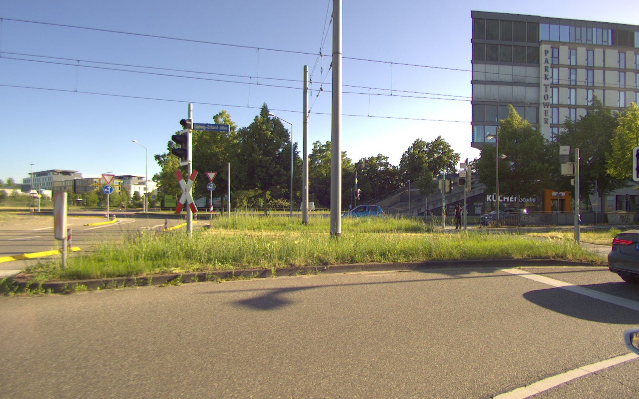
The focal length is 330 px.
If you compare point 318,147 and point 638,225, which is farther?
point 318,147

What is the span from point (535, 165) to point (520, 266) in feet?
97.0

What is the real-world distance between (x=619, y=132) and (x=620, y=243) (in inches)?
942

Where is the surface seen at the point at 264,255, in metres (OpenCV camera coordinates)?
(-1.14, 1.02, 6.46)

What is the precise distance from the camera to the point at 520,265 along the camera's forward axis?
7.37m

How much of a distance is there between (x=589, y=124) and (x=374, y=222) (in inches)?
1225

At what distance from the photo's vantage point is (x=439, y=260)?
734 cm

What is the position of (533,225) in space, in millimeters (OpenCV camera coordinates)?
(12177, 1330, 18853)

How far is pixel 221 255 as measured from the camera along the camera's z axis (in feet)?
20.9

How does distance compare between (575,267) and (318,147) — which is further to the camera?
(318,147)

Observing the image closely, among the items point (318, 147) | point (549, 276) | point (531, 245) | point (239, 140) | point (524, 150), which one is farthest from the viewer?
point (318, 147)

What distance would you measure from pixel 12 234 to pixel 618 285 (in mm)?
16763

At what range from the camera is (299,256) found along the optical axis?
6.66 metres

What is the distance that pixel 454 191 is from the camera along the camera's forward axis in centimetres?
4841

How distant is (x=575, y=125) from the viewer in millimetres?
34878

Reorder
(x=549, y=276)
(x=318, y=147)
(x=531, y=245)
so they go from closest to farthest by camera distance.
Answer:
(x=549, y=276) → (x=531, y=245) → (x=318, y=147)

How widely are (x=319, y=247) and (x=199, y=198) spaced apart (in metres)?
62.2

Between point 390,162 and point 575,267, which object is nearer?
point 575,267

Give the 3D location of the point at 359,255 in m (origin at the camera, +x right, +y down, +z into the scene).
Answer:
(0.82, 1.11, 7.04)

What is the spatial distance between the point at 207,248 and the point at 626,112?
98.6ft

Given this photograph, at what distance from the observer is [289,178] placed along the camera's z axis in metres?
33.8

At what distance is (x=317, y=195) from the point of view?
74627mm

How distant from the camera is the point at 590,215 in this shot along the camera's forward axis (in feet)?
75.5
